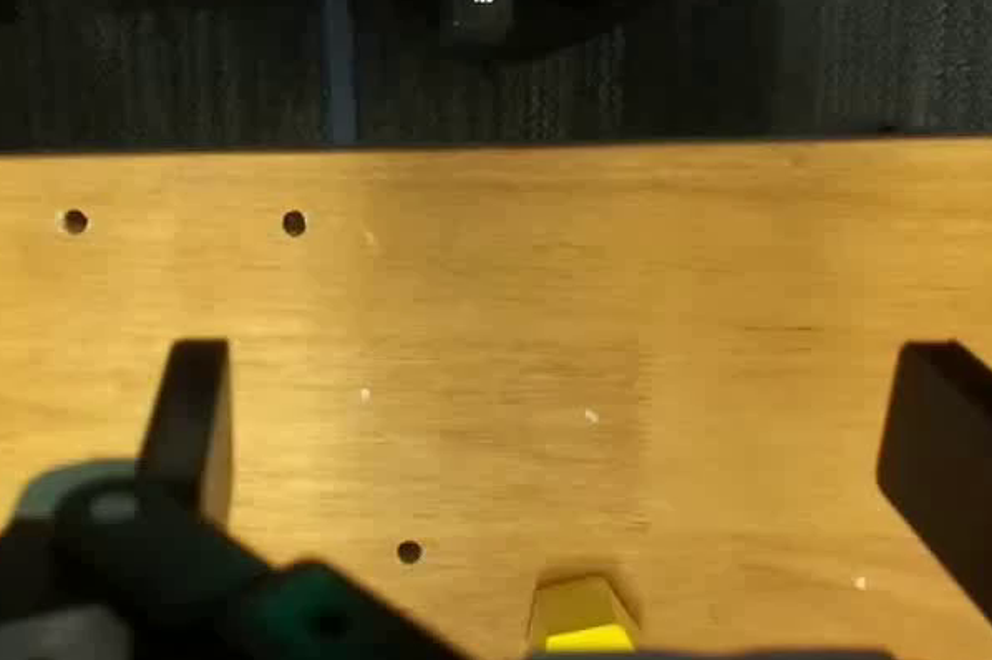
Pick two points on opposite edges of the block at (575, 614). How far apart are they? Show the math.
Physical size: about 3.5 cm
Edges: (531, 614), (629, 614)
Size in pixels = 629 - 531 = 98 px
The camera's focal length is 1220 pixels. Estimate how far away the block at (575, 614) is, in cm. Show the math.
Distance from the camera = focal length * physical size / size in pixels = 1220 * 3.5 / 98 = 43.6 cm
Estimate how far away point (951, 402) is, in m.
0.147
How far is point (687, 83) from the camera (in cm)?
119.4
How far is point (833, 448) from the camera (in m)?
0.440
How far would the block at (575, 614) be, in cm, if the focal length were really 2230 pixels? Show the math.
Distance from the camera = focal length * physical size / size in pixels = 2230 * 3.5 / 98 = 79.6 cm
